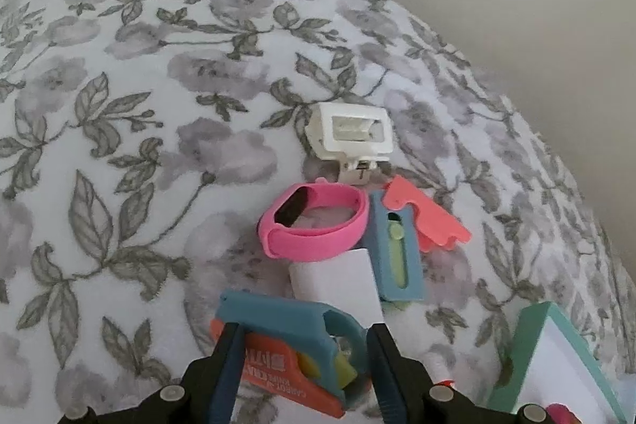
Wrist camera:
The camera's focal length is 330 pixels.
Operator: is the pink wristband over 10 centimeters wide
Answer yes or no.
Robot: No
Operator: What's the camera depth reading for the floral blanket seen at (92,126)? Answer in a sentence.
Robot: I'd say 17.4 centimeters.
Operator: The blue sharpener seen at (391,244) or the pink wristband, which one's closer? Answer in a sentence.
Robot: The closer one is the pink wristband.
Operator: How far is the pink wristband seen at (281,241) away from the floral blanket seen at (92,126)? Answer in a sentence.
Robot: I'd say 15.2 centimeters.
